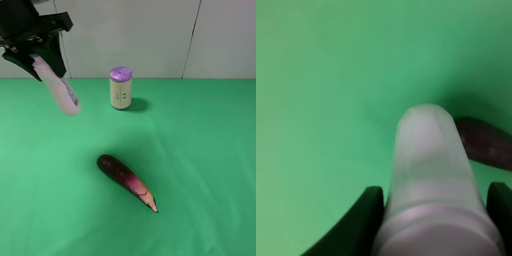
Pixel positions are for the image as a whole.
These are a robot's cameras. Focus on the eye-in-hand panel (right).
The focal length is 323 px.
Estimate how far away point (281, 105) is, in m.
0.309
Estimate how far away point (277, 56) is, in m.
0.297
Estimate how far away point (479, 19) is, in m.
0.343
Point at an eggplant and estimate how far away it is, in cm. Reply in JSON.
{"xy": [496, 152], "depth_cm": 35.4}
